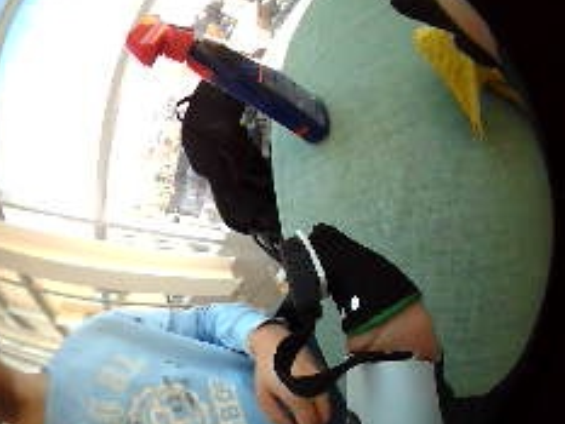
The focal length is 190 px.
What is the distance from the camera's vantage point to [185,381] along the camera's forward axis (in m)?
0.196

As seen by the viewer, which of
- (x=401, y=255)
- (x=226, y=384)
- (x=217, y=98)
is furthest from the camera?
(x=217, y=98)

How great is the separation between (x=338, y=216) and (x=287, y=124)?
11.8cm

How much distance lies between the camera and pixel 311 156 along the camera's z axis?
253 millimetres

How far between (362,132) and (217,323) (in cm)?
41.2

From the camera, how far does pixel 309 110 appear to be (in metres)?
0.209

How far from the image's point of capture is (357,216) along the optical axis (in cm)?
19.1

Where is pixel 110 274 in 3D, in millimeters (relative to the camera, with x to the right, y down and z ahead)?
(-1089, 410, 836)

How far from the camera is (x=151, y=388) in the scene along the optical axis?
16.0cm

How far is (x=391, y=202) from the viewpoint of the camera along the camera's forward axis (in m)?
0.167

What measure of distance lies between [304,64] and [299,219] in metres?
0.276

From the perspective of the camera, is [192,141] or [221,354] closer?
[221,354]

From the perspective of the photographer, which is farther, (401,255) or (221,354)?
(221,354)

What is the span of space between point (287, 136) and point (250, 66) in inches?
5.71

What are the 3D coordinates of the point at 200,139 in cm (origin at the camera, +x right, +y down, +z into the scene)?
(-24.5, -23.3, 52.7)

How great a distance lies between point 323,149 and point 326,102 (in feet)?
0.235

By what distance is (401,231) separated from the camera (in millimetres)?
156

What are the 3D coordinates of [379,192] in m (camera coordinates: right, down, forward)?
(0.094, -0.019, 0.178)

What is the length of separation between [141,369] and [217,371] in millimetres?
129

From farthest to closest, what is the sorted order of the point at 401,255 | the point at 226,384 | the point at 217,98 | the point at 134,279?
the point at 134,279, the point at 217,98, the point at 226,384, the point at 401,255

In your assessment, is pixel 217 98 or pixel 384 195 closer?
pixel 384 195

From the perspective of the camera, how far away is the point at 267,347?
228 mm

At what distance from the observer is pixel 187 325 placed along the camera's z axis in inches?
12.53
